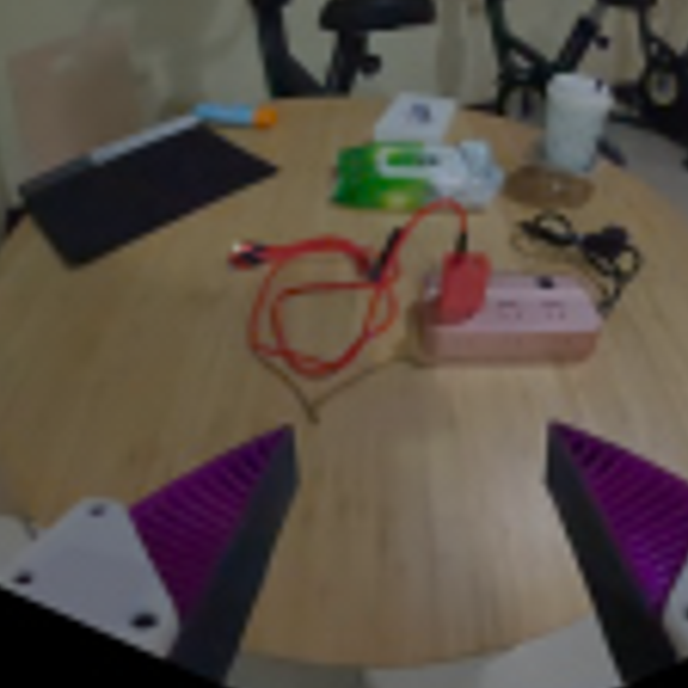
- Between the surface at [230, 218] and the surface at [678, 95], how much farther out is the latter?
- By about 183.4 cm.
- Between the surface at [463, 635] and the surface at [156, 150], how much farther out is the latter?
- By about 42.6 cm.
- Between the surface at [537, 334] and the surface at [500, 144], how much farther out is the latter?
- By about 33.7 cm.
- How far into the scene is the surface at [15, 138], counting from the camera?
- Its depth is about 168.5 cm.
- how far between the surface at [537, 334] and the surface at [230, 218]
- Straight line: 37.6 cm.
